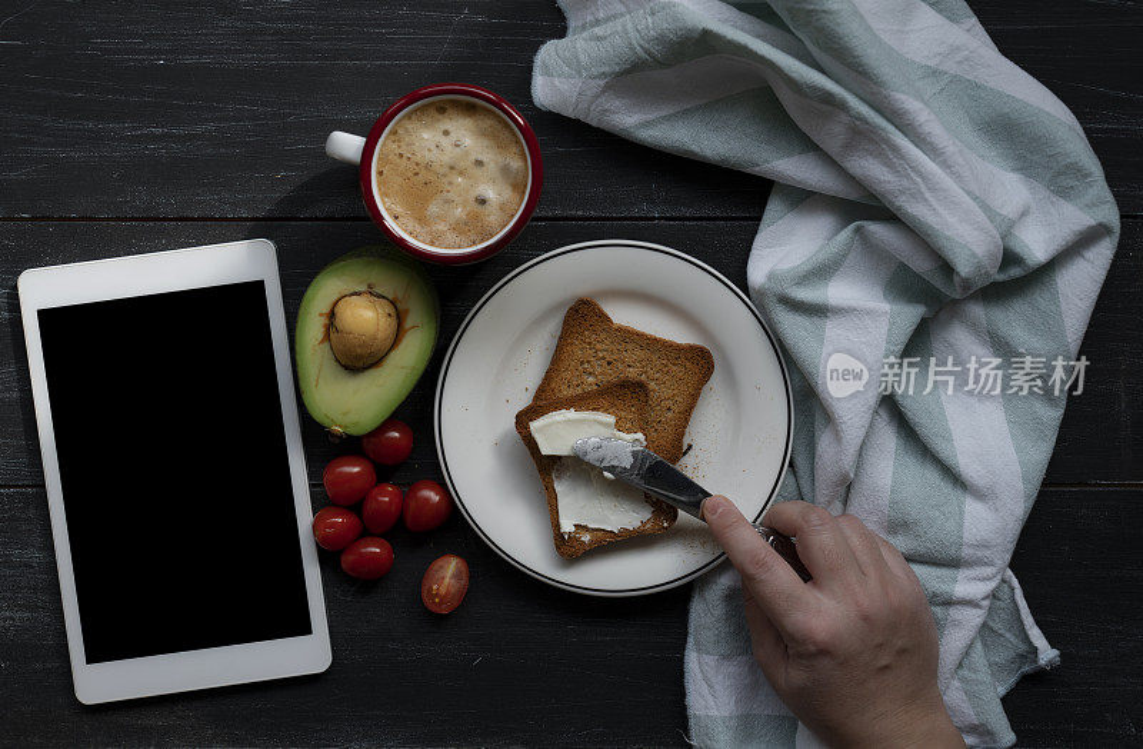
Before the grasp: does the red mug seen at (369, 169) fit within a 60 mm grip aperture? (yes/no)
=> No.
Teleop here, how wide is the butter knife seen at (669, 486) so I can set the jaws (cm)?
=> 1.6 cm.
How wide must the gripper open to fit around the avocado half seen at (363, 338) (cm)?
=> 6.5 cm.
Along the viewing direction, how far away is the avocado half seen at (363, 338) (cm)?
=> 57.8 cm.
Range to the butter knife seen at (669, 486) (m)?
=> 0.605 m.
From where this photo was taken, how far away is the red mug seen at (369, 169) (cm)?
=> 56.9 cm.
